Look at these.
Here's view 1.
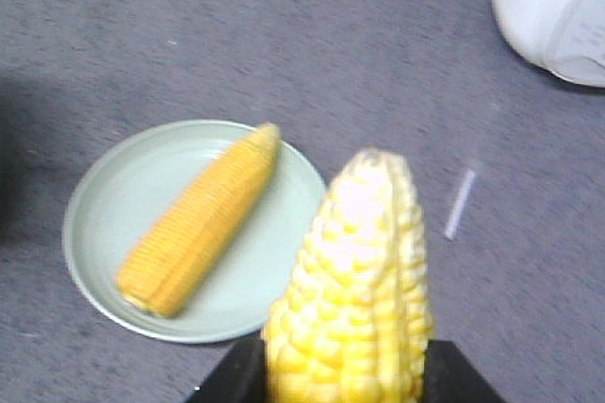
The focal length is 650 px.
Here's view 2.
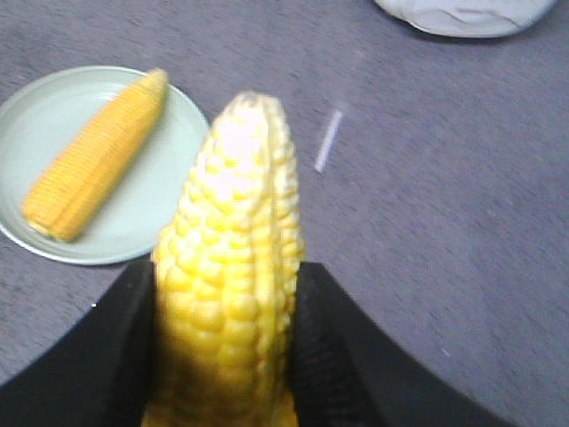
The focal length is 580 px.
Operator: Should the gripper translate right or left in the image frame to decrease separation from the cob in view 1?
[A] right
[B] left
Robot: [B] left
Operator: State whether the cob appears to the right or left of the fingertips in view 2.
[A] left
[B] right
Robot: [A] left
